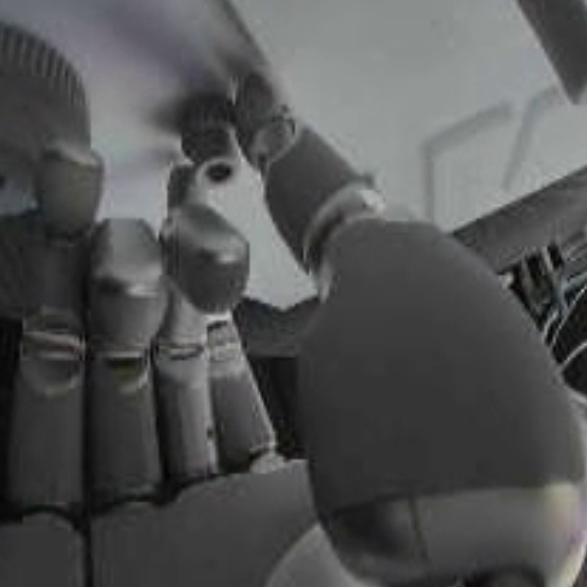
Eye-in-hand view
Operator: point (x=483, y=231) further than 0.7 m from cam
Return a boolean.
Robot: False
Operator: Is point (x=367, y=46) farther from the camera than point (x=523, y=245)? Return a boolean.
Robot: False
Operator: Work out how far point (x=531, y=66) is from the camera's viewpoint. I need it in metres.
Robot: Estimated at 0.137 m.
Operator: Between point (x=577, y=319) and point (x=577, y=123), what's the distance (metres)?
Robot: It's about 1.244 m.
